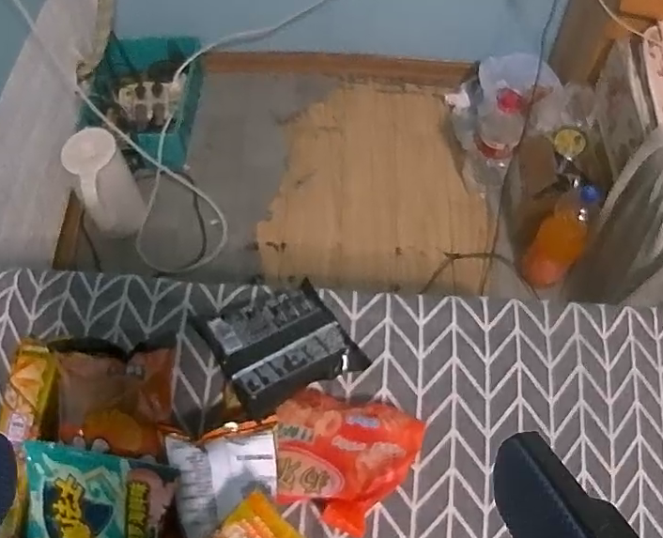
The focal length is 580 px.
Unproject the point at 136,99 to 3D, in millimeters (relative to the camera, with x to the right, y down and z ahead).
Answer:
(-474, -425, 1337)

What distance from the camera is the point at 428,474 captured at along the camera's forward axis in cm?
40.3

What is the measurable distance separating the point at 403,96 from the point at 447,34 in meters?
0.21

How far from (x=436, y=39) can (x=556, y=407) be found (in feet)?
3.93

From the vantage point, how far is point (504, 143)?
1167mm

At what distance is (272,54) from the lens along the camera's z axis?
1458 millimetres

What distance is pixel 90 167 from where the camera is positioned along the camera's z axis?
3.469ft

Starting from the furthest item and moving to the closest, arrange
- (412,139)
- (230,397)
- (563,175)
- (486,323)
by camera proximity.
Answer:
1. (412,139)
2. (563,175)
3. (486,323)
4. (230,397)

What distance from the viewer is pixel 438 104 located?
1477mm

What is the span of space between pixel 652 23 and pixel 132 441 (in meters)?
1.23

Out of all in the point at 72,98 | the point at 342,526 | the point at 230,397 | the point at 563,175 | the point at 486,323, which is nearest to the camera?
the point at 342,526

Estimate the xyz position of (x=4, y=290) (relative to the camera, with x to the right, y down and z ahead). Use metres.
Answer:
(-0.287, 0.019, 0.454)

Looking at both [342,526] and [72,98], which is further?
[72,98]

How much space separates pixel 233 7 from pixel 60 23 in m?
0.42

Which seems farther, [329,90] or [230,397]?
[329,90]

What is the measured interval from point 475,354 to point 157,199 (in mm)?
1041

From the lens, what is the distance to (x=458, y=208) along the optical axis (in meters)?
1.34

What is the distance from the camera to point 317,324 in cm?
42.5

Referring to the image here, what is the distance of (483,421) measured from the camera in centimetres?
42.3

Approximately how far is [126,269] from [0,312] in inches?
31.77

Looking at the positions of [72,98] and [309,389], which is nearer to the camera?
[309,389]

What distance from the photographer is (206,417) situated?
1.368 feet

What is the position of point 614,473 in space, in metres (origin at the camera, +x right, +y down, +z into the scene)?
(0.230, 0.159, 0.403)
